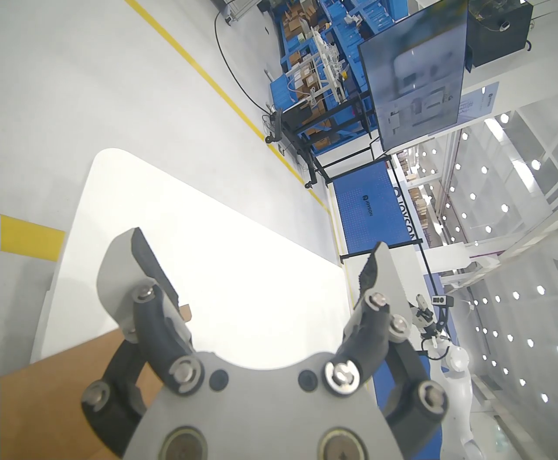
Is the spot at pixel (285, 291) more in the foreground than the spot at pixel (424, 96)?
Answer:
yes
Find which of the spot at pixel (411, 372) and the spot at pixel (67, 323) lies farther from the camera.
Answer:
the spot at pixel (67, 323)
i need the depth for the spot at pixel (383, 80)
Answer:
1.74 meters
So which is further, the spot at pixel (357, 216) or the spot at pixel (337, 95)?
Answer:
the spot at pixel (357, 216)
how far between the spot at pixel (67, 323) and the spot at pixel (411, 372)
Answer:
0.23 meters
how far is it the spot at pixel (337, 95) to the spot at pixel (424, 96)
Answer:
0.84 meters
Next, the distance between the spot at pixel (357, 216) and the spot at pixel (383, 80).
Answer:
2.16 meters
